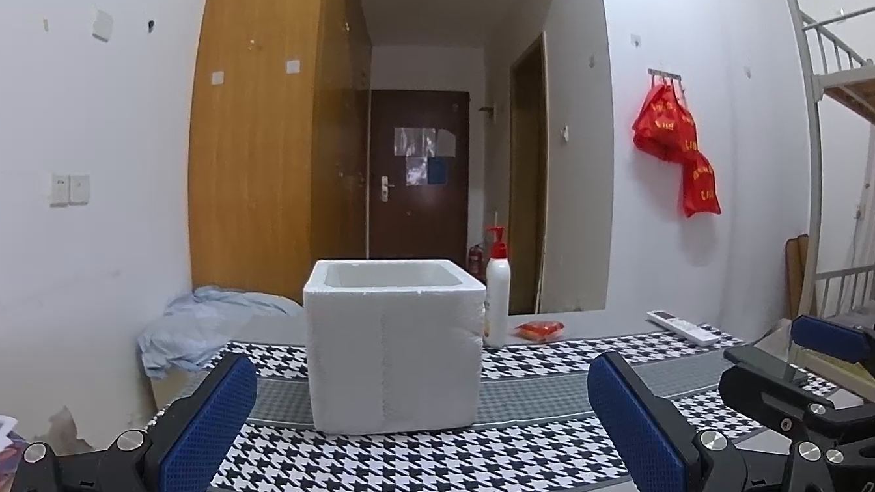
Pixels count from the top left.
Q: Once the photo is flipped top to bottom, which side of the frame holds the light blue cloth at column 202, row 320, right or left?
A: left
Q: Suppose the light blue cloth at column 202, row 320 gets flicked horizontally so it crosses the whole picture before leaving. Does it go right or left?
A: right
